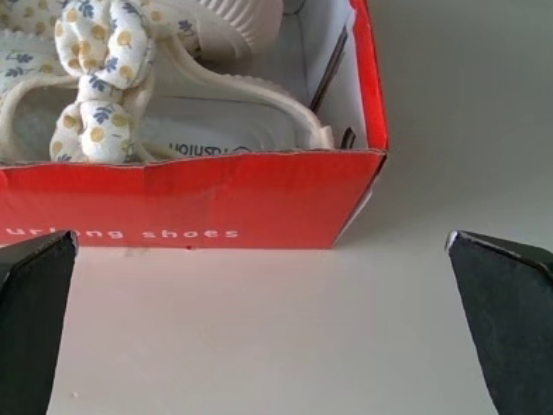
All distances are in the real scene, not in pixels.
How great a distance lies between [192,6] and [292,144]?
6.9 centimetres

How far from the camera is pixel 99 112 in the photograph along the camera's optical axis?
0.185 metres

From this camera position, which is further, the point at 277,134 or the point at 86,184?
the point at 277,134

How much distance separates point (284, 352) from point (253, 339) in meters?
0.014

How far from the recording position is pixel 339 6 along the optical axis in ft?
0.743

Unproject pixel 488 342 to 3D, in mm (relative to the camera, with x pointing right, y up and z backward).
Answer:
(34, -22, -92)

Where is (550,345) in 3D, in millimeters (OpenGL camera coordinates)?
(36, -18, -76)

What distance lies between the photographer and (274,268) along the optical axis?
0.239 meters

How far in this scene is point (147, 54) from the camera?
0.197 m

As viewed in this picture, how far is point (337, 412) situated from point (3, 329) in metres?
0.175

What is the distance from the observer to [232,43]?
23.5 cm

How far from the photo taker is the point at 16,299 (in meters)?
0.070

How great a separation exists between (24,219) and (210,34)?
10.5 centimetres

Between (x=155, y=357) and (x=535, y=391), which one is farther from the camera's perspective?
(x=155, y=357)

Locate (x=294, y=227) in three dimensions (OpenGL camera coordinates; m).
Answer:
(0.007, -0.008, -0.218)

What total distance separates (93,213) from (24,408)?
0.129 m

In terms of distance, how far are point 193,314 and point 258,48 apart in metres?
0.119

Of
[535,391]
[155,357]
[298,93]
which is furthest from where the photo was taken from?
[298,93]

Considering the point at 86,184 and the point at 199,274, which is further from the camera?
the point at 199,274

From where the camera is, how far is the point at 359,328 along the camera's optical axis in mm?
234

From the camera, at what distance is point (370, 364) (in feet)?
0.746

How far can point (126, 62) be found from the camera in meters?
0.192

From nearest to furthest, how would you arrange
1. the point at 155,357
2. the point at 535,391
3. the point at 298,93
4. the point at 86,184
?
the point at 535,391 → the point at 86,184 → the point at 155,357 → the point at 298,93
